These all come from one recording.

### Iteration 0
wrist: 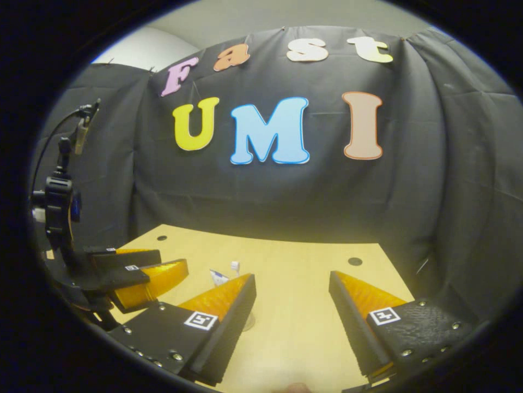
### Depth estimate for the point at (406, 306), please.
51 millimetres


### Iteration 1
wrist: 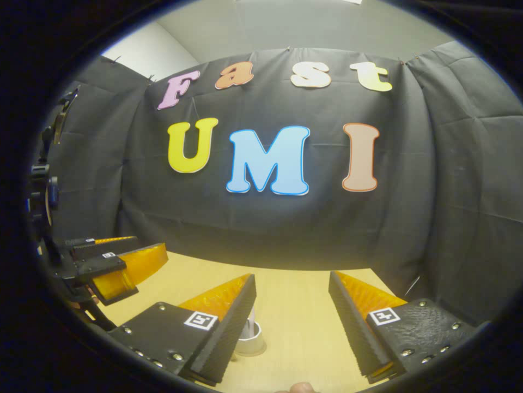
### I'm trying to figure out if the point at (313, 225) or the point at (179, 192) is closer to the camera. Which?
the point at (313, 225)

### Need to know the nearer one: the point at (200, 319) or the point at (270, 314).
the point at (200, 319)

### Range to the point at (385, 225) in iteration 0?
560 millimetres

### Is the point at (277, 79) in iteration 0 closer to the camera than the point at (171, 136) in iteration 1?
yep

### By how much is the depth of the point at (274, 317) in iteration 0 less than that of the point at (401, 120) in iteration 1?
205 millimetres

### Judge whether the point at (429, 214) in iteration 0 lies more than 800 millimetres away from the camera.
nope

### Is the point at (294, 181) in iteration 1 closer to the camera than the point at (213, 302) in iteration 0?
nope

